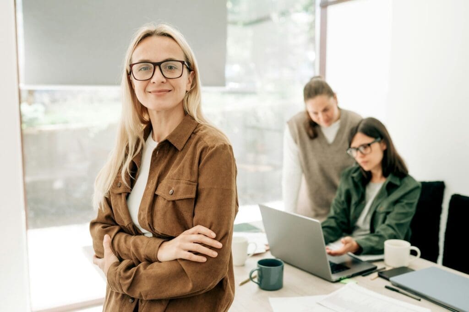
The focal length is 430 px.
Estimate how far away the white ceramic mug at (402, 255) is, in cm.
172.7
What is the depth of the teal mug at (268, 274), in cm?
153.0
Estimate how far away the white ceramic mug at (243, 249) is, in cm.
175.6
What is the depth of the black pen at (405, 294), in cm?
148.8
